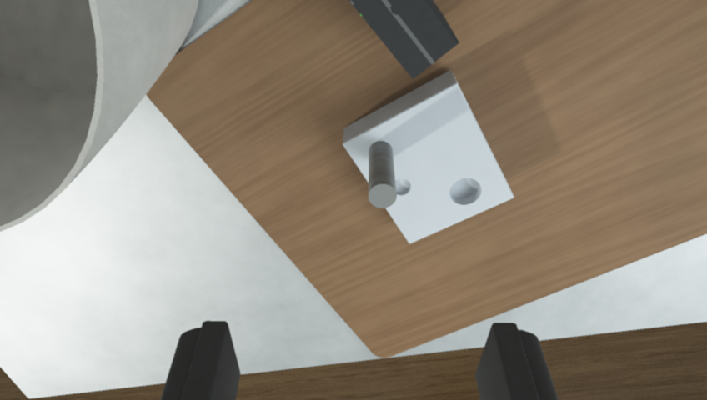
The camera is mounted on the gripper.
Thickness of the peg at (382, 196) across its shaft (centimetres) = 1.2
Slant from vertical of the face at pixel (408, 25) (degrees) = 90
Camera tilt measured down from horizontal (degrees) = 57
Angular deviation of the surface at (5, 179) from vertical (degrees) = 3
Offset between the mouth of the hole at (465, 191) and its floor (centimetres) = 0.7
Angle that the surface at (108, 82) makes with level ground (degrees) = 89
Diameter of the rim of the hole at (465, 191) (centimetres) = 1.7
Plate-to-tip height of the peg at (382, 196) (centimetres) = 4.2
